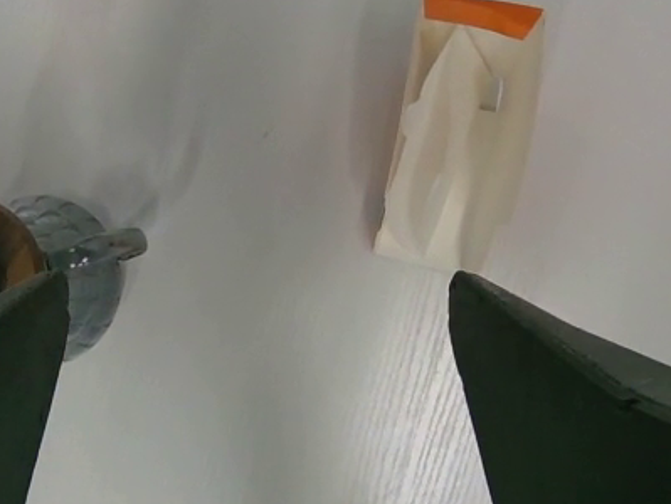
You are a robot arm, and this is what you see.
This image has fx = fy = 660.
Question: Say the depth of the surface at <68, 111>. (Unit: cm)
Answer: 42.3 centimetres.

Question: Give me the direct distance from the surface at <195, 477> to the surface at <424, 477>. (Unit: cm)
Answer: 14.5 centimetres.

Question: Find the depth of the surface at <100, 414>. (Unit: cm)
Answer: 42.9 centimetres.

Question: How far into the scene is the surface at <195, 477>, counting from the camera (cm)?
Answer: 42.8 centimetres.

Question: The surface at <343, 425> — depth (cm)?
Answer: 42.4 centimetres.

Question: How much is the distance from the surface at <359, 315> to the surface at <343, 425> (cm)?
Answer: 7.1 centimetres.

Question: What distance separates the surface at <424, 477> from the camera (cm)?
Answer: 42.3 centimetres.

